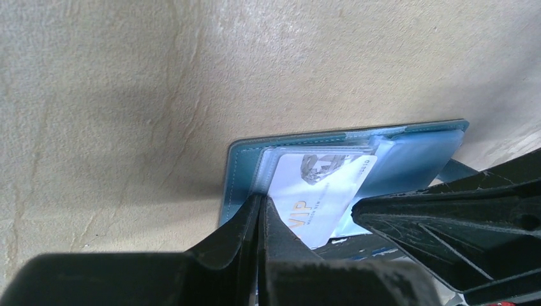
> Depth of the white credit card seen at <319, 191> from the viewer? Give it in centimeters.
Roughly 15.2 centimeters
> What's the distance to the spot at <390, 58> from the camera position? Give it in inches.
Roughly 4.5 inches
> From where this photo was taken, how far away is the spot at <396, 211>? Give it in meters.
Roughly 0.153 meters
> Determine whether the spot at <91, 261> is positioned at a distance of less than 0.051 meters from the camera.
Yep
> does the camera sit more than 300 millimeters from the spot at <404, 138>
Nope
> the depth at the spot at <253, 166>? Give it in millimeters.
Roughly 128 millimeters
